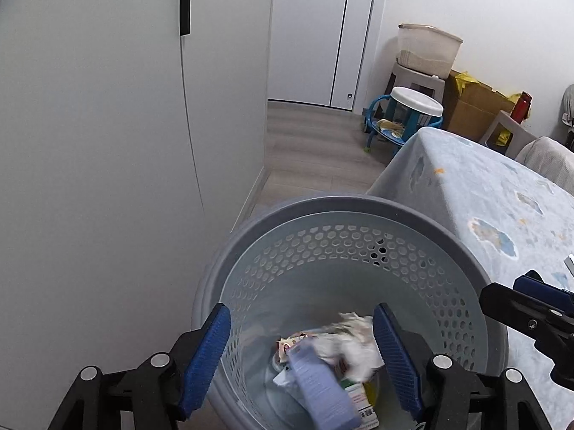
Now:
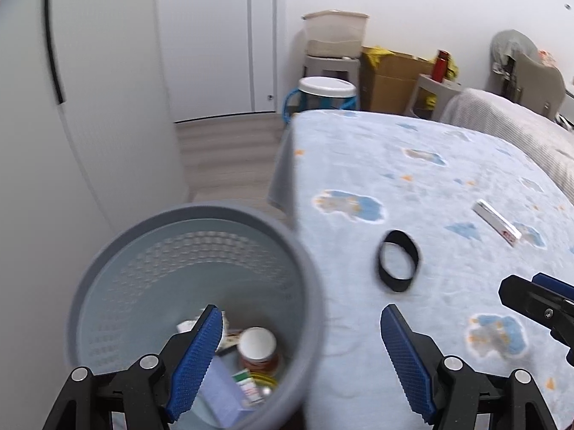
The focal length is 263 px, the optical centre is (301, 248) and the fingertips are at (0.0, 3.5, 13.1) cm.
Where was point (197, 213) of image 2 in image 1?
[357, 205]
